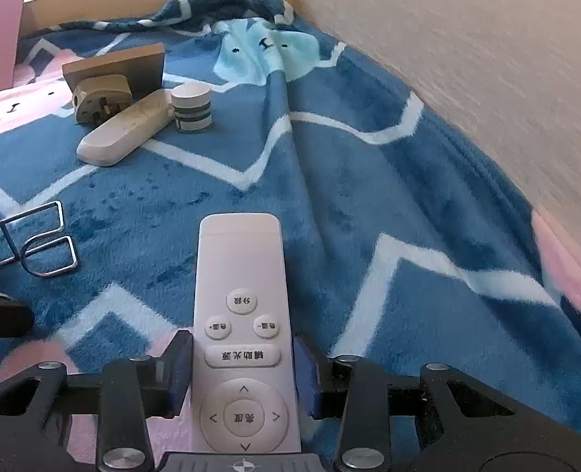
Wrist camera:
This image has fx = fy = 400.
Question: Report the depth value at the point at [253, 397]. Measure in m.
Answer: 0.120 meters.

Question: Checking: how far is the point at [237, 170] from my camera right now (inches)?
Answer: 10.2 inches.

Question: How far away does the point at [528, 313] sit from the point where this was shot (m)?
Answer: 0.170 meters.

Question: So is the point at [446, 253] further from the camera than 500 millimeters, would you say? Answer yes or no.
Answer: No.

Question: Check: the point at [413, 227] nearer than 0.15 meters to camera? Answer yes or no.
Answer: No.

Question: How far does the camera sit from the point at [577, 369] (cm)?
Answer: 14.6 centimeters.

